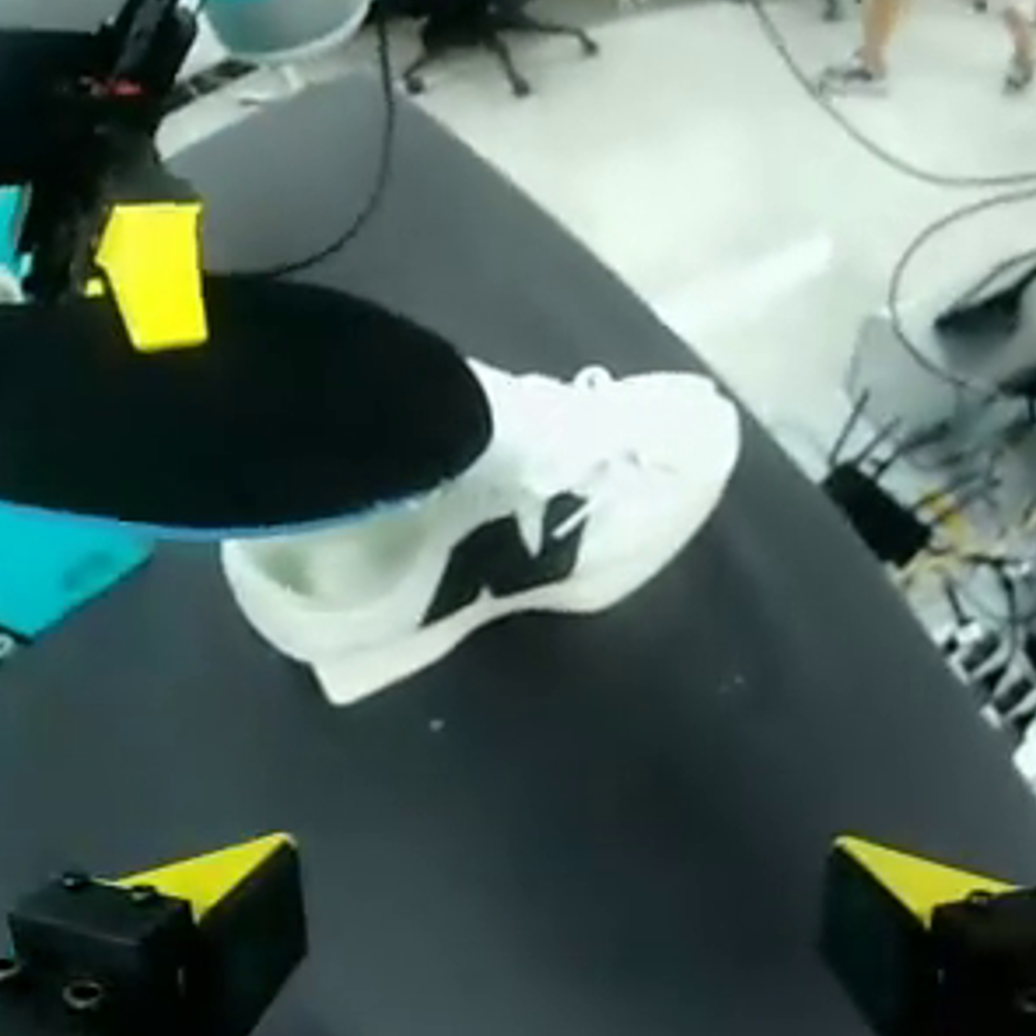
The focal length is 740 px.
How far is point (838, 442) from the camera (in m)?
1.17
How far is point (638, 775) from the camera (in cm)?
37.6
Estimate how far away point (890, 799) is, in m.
0.36
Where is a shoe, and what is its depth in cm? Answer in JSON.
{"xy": [603, 477], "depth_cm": 37.5}
